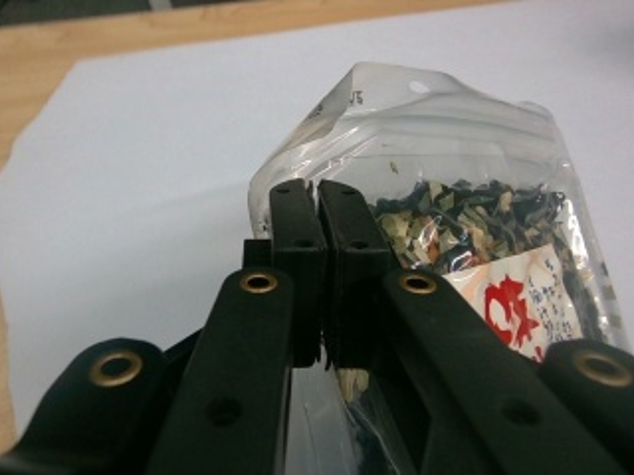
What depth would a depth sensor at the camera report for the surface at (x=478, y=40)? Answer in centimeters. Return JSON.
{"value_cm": 40.3}
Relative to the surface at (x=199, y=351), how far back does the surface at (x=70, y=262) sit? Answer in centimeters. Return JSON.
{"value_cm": 15.0}
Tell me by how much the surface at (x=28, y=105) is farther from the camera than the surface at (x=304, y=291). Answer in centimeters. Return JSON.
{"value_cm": 19.4}
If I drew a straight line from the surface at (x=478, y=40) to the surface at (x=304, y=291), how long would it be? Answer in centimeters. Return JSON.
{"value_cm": 39.9}
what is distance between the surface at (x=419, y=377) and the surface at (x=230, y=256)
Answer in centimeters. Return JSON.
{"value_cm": 17.7}
